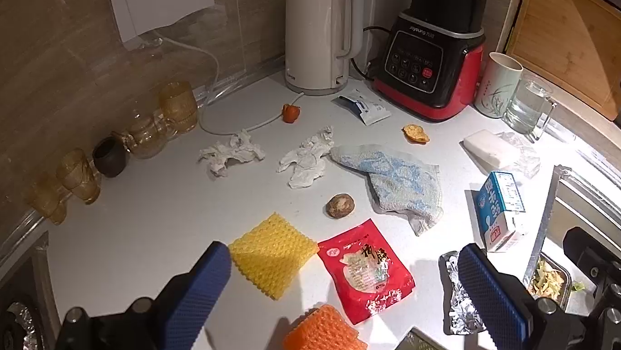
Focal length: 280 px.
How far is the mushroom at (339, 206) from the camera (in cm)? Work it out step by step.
Physical size ≈ 4.0 cm
Opposite edges: (327, 214), (352, 198)
Size in the image = √((352 - 327)² + (214 - 198)²) = 30 px
Distance = focal length × physical size / size in the image = 280 × 4.0 / 30 = 37.3 cm
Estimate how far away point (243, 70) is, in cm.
60.9
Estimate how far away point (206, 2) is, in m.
0.394
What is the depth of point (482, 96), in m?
0.571
